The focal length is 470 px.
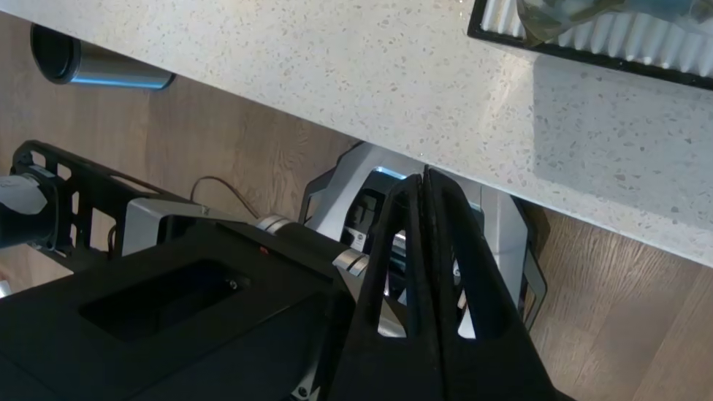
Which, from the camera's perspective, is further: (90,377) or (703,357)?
(703,357)

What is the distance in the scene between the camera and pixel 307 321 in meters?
0.461

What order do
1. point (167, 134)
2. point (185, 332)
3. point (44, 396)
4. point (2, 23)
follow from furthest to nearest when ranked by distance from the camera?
point (2, 23)
point (167, 134)
point (185, 332)
point (44, 396)

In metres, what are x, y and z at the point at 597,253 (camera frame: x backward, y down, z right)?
(-1.044, 0.121, 0.556)

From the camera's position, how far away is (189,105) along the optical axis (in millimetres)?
1572

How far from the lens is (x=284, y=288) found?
0.460m

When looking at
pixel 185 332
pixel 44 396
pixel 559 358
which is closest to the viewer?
pixel 44 396

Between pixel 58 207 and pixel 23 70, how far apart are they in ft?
5.805

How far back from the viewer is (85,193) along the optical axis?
61.0cm

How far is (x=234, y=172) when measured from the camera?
5.064ft

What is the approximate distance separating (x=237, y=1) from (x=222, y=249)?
245mm

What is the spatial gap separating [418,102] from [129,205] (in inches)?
15.60

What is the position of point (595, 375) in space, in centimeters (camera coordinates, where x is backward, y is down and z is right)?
(-111.5, 43.4, 59.0)

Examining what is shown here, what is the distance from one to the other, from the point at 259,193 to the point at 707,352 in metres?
1.252

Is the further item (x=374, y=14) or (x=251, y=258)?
(x=251, y=258)

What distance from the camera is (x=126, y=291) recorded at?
15.81 inches

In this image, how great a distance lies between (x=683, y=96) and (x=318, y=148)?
3.763 ft

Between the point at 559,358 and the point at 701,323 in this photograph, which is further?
the point at 559,358

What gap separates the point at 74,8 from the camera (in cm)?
47.2

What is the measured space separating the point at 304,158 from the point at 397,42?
1077mm

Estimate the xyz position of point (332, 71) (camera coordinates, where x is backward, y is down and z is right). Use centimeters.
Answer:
(-35.5, -9.6, -1.7)

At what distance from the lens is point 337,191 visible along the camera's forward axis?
1119 mm

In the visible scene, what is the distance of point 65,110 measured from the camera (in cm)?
190.8
